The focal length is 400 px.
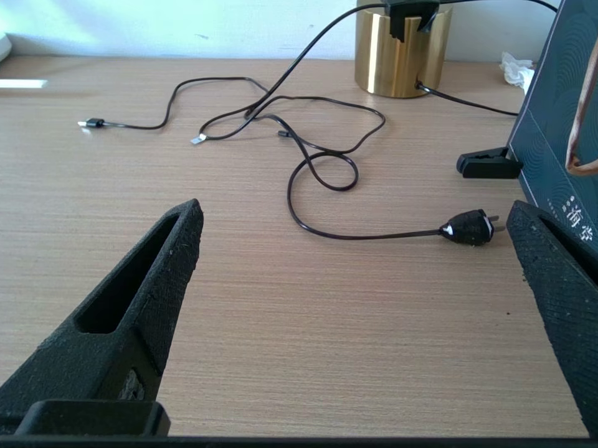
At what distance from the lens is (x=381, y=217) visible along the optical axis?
0.38 metres

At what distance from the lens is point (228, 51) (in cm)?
63.4

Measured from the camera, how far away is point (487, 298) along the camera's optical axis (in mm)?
313

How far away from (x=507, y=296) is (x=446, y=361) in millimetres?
81

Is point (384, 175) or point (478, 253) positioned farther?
point (384, 175)

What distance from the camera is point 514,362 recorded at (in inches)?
10.82

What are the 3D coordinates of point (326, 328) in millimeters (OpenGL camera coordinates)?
(21, -79, -305)

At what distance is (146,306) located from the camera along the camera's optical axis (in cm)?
8.3

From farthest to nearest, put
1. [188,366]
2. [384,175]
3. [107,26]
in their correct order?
[107,26] → [384,175] → [188,366]

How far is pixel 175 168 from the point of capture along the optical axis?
0.45 metres

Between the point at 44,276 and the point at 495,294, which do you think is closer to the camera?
the point at 495,294

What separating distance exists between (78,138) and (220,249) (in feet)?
0.89

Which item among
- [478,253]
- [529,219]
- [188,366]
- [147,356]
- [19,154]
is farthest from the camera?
[19,154]

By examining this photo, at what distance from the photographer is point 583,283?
0.08 m

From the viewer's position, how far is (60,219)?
0.41 m

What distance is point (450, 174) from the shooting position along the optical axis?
0.42 m

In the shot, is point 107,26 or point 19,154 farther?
point 107,26

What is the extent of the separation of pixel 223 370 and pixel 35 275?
19.9 cm

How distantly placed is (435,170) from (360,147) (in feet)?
0.29

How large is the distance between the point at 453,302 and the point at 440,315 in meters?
0.02

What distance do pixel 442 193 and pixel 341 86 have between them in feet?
0.79

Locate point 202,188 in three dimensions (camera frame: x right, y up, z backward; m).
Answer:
(-0.100, 0.037, -0.428)

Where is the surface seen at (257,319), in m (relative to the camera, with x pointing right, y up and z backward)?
(-0.032, -0.074, -0.314)
